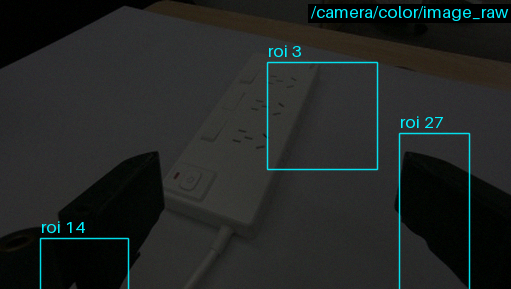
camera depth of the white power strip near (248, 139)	23.8 cm
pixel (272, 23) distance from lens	48.1 cm
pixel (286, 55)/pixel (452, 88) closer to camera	Pixel (452, 88)
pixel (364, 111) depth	28.1 cm
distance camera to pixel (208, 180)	21.1 cm
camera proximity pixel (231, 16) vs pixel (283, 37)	Pixel (283, 37)
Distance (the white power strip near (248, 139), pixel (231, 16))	37.5 cm
